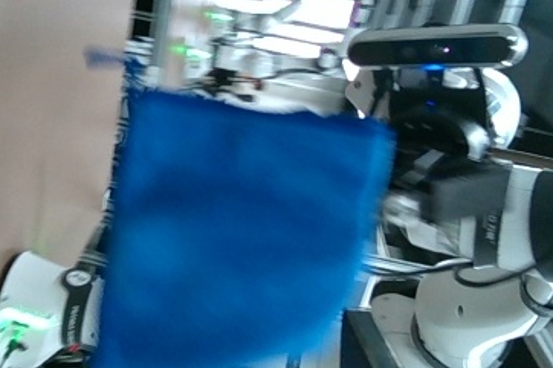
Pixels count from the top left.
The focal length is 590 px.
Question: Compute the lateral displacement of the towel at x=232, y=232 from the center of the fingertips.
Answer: Right 1.6 cm

